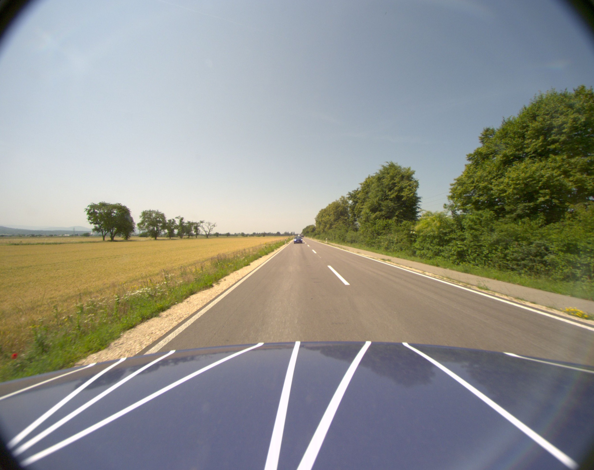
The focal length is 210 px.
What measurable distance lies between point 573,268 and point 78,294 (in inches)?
700

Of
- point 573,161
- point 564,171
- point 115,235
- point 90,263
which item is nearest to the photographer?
point 564,171

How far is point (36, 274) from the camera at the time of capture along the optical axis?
44.3 feet

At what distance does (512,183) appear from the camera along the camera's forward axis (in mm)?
10584

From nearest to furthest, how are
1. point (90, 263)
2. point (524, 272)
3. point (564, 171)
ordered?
point (524, 272)
point (564, 171)
point (90, 263)

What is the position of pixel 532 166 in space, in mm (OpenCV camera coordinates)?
(13465, -4075, 11969)

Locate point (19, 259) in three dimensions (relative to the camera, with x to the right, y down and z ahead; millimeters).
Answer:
(-27819, 2183, 20811)

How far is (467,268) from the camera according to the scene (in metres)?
10.3

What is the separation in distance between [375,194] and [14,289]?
33799 mm

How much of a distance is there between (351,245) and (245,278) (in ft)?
90.3

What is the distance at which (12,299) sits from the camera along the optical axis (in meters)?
8.12

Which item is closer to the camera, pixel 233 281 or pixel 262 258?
pixel 233 281

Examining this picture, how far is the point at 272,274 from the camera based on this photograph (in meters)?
9.33

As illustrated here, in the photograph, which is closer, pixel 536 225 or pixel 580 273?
pixel 580 273

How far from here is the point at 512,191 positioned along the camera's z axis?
1066 cm

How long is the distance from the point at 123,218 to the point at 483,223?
10053cm

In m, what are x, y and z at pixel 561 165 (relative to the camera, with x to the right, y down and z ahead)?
(12.23, -3.34, 9.69)

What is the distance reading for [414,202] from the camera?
31887 mm

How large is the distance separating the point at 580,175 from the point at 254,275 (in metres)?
16.8

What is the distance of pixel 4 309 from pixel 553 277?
19.2 metres

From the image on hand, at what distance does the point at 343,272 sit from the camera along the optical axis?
9446 mm

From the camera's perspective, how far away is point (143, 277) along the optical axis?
1174cm
